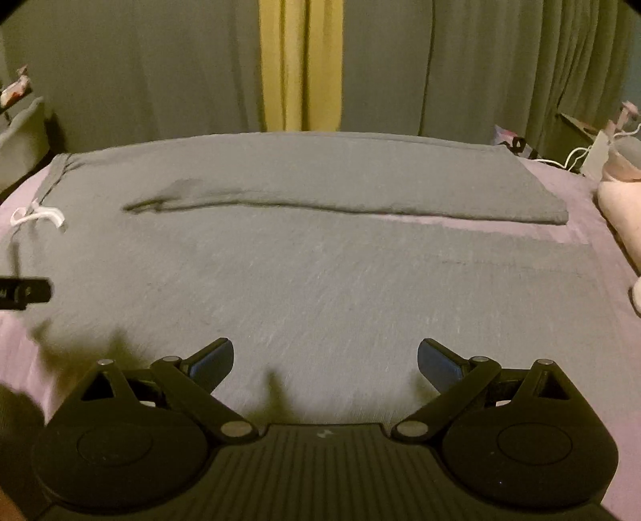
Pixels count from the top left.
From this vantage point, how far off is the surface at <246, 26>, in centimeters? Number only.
88
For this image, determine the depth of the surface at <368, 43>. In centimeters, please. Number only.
89
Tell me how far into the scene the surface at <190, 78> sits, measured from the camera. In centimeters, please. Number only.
102
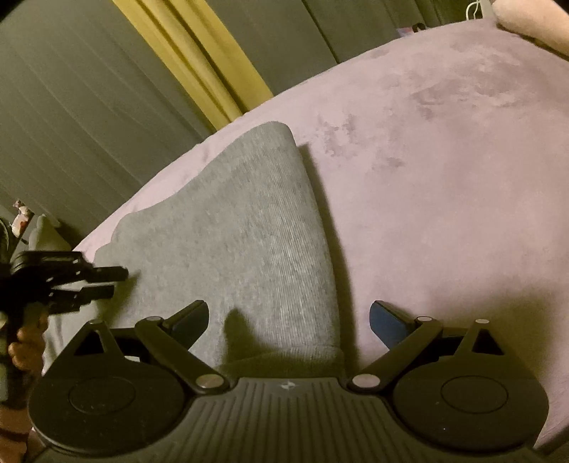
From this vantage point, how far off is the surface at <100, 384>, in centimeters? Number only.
5
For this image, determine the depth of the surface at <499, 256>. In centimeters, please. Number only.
13
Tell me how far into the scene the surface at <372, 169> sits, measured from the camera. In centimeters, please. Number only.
23
